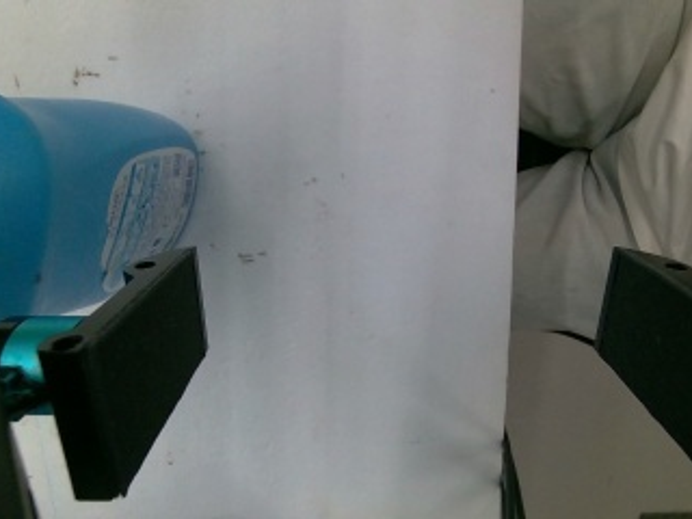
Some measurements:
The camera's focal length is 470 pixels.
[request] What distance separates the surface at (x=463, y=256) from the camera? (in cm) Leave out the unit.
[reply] 28.5
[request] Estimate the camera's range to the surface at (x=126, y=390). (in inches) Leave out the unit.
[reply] 2.8
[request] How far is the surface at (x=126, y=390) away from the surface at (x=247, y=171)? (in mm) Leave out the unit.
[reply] 209
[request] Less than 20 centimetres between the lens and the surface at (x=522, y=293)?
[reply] no
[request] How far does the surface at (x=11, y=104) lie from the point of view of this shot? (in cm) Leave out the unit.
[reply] 11.6
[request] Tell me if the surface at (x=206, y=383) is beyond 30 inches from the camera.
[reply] no
